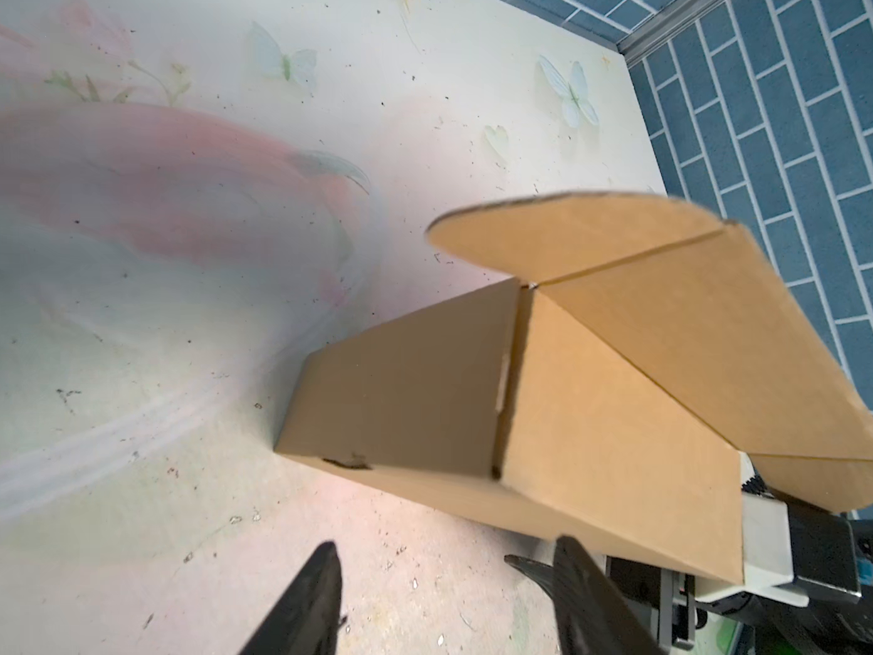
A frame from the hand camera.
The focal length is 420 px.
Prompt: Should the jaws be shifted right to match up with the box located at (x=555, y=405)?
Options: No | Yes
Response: Yes

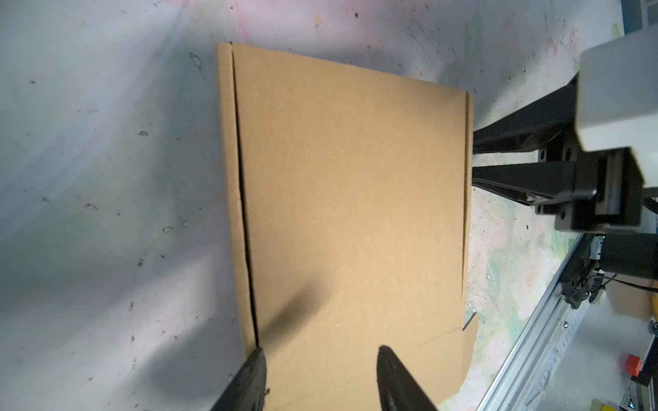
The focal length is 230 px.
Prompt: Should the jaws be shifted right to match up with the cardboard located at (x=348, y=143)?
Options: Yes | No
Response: Yes

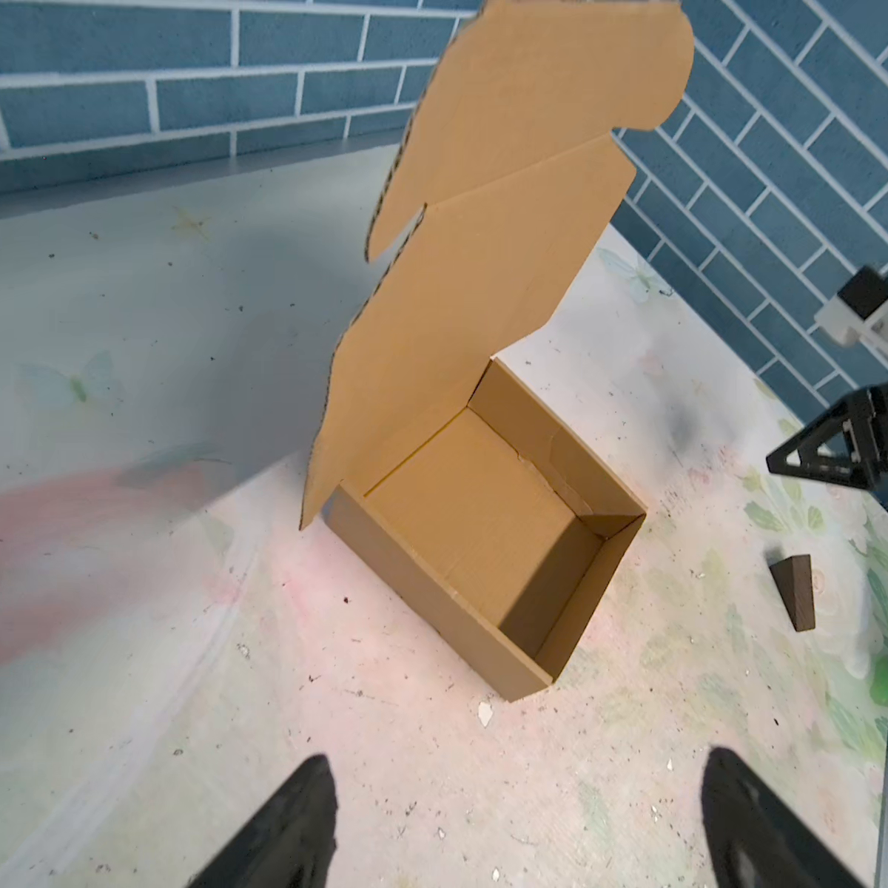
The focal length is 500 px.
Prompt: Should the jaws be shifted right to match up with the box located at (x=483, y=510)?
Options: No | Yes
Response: No

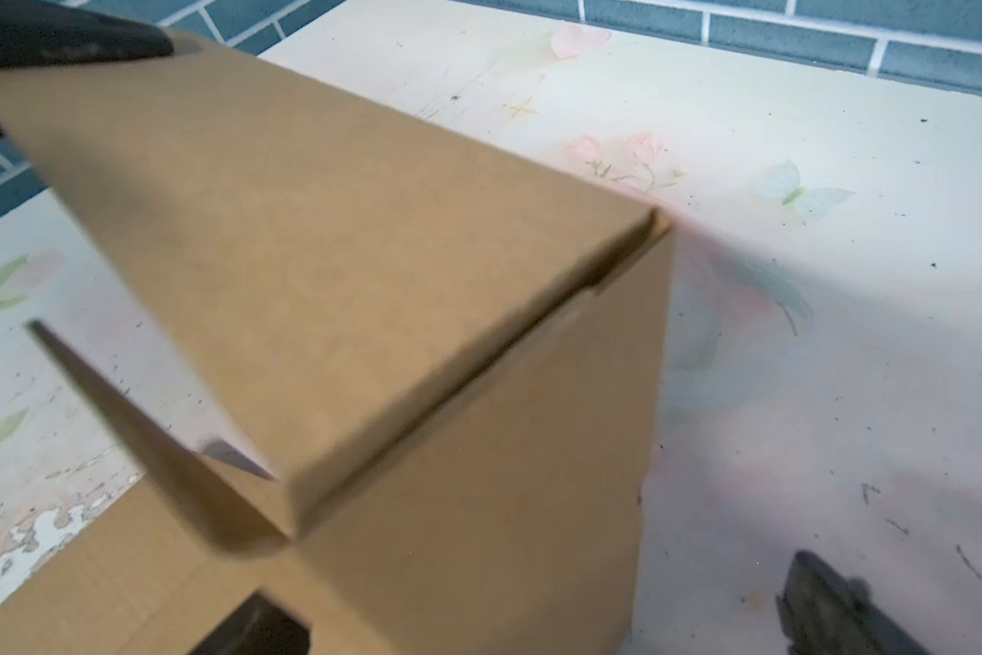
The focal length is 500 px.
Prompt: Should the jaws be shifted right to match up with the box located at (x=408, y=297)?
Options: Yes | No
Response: No

